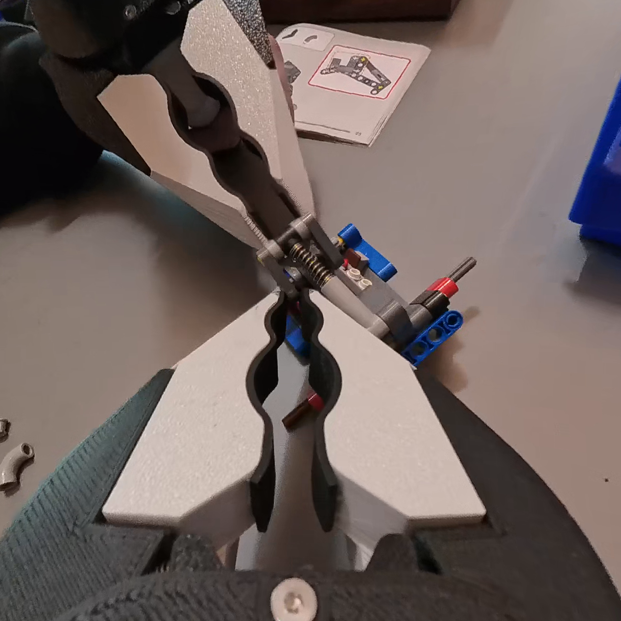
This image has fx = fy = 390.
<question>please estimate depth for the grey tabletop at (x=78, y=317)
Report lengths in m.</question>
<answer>around 0.224 meters</answer>
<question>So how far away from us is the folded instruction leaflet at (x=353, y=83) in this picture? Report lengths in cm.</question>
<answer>around 28.3 centimeters</answer>
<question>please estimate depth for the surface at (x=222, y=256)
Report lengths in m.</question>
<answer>around 0.227 meters</answer>
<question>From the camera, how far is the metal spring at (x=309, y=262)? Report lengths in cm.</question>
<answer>around 14.0 centimeters</answer>
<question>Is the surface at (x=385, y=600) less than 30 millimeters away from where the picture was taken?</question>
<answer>no</answer>
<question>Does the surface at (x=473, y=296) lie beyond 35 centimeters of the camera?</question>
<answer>no</answer>
